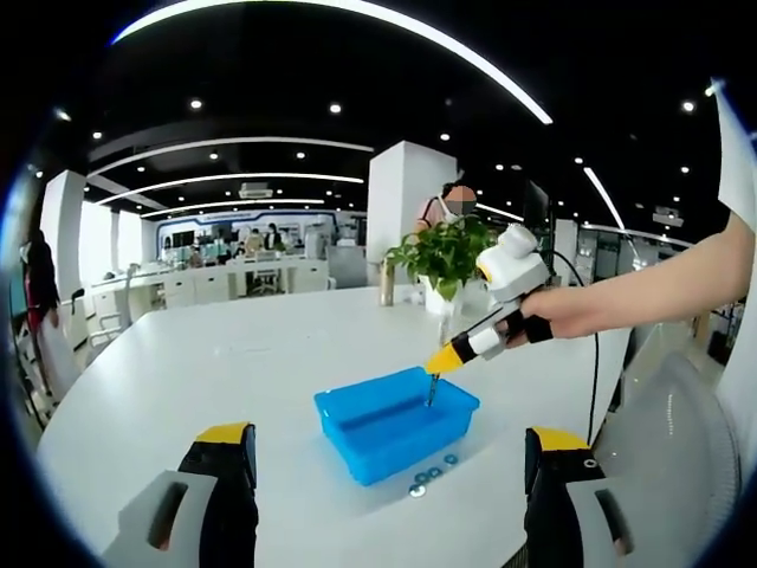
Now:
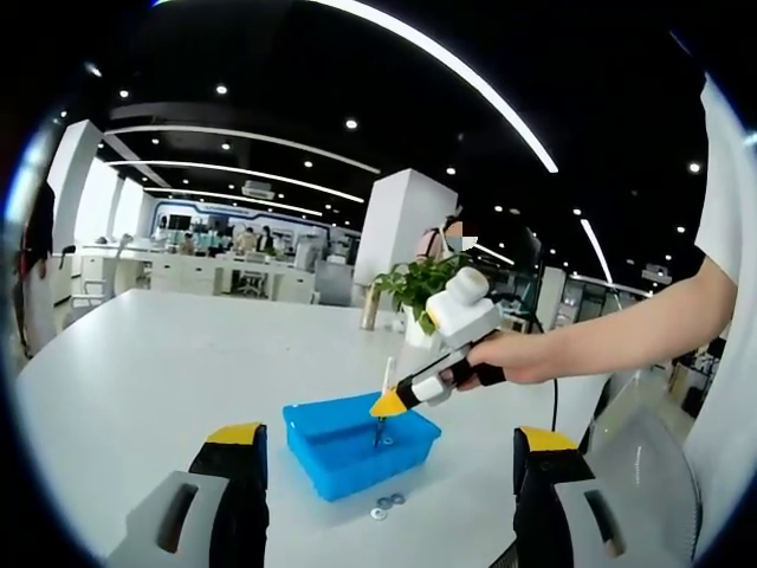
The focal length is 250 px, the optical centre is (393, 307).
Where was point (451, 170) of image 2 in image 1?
[445, 136]
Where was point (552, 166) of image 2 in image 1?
[547, 118]
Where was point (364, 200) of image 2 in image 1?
[364, 180]
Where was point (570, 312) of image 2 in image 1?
[587, 263]
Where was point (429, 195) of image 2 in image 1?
[428, 164]
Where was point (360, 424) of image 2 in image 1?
[395, 403]
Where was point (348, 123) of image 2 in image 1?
[332, 108]
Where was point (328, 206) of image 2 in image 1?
[329, 192]
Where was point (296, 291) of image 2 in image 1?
[311, 281]
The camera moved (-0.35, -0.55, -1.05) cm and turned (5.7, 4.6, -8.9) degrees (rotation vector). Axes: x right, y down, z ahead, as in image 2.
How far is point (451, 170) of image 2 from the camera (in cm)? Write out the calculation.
Same point in image 1: (445, 136)
Lens distortion: too large to triangulate
Depth ≈ 296.5 cm
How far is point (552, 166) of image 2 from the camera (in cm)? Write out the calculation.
Same point in image 1: (547, 118)
Lens distortion: too large to triangulate
Depth ≈ 176.4 cm
